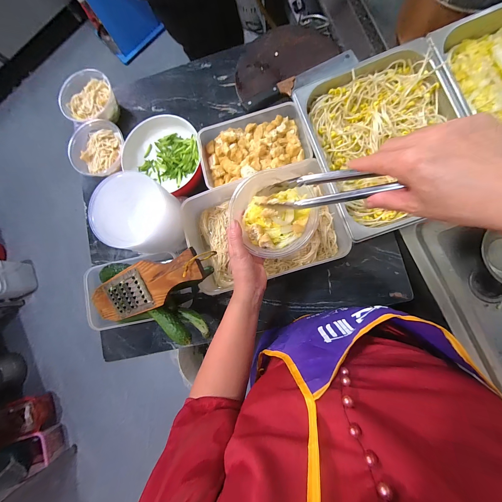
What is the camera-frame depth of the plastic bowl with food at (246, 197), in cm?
38.3
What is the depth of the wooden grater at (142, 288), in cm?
41.4
